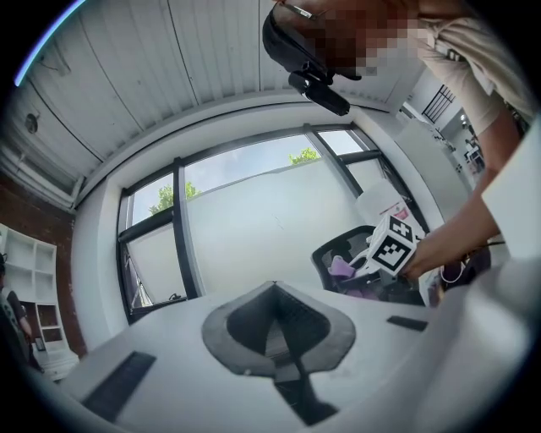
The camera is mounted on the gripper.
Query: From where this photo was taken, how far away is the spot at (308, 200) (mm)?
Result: 1177 millimetres
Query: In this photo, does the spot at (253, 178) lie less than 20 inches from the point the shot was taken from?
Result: no
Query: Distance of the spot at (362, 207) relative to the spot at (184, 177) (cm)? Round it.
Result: 167 centimetres
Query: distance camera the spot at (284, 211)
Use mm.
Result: 1138 millimetres
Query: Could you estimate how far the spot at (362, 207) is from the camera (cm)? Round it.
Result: 69 centimetres
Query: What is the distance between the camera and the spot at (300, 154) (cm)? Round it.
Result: 137 centimetres
